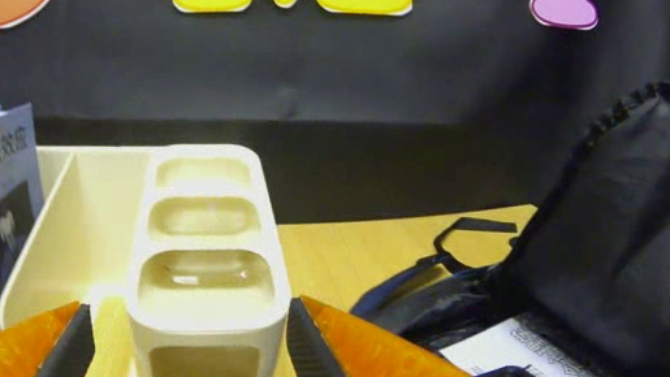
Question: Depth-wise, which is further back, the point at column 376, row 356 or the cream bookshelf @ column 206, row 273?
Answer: cream bookshelf @ column 206, row 273

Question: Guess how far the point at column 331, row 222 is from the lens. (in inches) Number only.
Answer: 26

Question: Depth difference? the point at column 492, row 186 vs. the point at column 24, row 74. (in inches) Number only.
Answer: 9

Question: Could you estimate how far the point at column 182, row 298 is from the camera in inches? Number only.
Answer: 9

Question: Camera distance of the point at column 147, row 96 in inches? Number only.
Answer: 20

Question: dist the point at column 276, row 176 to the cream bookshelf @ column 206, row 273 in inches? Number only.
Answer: 13

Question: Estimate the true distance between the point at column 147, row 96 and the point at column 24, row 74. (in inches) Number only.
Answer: 8

